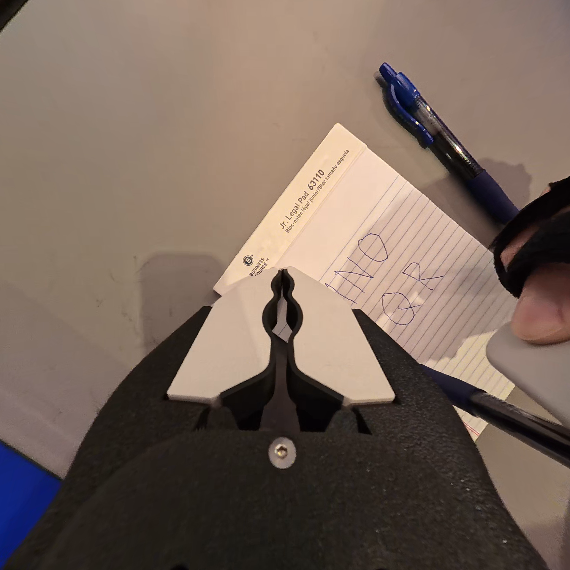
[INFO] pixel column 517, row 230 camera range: 0.114 meters
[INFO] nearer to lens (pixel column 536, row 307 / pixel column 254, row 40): pixel column 536, row 307
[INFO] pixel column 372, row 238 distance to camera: 0.153 meters
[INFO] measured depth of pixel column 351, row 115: 0.149 meters
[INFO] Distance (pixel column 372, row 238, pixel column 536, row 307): 0.090 meters
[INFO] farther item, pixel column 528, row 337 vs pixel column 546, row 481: pixel column 546, row 481
